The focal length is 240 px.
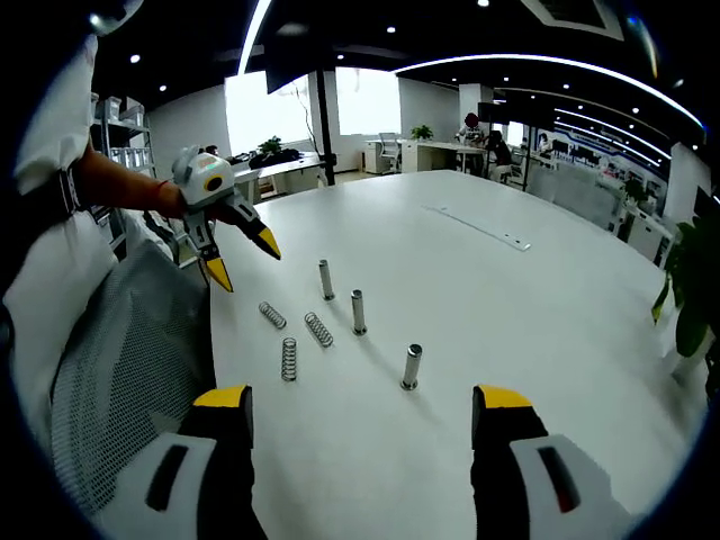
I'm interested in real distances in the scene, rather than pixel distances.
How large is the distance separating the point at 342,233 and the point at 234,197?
0.261 m

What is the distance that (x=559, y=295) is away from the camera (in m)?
0.298

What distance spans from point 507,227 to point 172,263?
2.381ft

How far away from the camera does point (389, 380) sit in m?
0.223

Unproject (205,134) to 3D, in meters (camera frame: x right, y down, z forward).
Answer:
(-2.903, -2.651, 3.010)

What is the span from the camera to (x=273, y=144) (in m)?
2.628

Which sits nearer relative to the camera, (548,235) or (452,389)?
(452,389)

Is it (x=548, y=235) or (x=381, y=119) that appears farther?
(x=381, y=119)

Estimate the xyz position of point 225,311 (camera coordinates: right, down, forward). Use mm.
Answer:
(-213, 49, 320)

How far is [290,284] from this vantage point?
36.9 cm

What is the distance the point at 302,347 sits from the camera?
0.264 meters

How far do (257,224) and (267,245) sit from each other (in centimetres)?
3.5

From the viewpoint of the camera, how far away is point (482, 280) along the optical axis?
13.65 inches

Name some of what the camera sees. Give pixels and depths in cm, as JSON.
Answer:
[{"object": "pins", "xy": [413, 367], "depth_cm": 19.1}]

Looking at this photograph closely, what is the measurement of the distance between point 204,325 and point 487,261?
19.59 inches

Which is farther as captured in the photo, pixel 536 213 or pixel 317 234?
pixel 536 213

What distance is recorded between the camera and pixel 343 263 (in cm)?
40.9

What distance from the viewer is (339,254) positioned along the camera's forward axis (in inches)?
17.14
